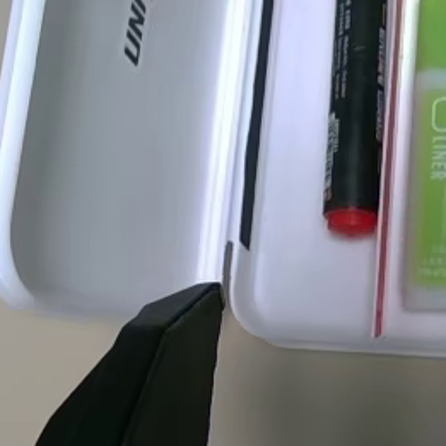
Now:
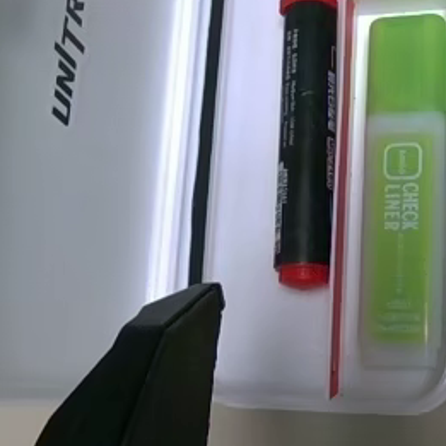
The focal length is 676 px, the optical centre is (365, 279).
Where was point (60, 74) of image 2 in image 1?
[132, 16]
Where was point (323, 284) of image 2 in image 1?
[370, 230]
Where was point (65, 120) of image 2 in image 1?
[135, 60]
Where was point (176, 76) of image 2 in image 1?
[233, 28]
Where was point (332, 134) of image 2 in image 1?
[381, 87]
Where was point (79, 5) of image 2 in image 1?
out of view
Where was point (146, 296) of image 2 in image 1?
[201, 235]
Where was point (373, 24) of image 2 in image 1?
out of view
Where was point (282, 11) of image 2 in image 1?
out of view
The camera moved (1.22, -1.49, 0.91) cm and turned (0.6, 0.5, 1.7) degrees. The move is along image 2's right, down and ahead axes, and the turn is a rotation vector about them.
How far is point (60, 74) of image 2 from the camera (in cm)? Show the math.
Match in image 1: (132, 16)
Lens distortion: small
With the camera's turn undone = (132, 16) rotated by (-0.6, -0.5, -1.7) degrees = (119, 30)
Disparity in x = 119 - 60 = 59 px
Pixels from centre = 119 - 365 = -246 px
Depth = (focal length · move right - pixels from centre · move ahead) / disparity = (676 · 1.22 - (-246) · 0.91) / 59 = (824.72 - (-223.86)) / 59 = 1048.58 / 59 = 17.8 cm
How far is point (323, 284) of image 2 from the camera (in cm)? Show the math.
Match in image 1: (370, 230)
Lens distortion: small
With the camera's turn undone = (370, 230) rotated by (-0.6, -0.5, -1.7) degrees = (363, 237)
Disparity in y = 237 - 284 = -47 px
Pixels from centre = 237 - 279 = -42 px
Depth = (focal length · move down - pixels from centre · move ahead) / disparity = (676 · (-1.49) - (-42) · 0.91) / (-47) = (-1007.24 - (-38.22)) / (-47) = -969.02 / (-47) = 20.6 cm
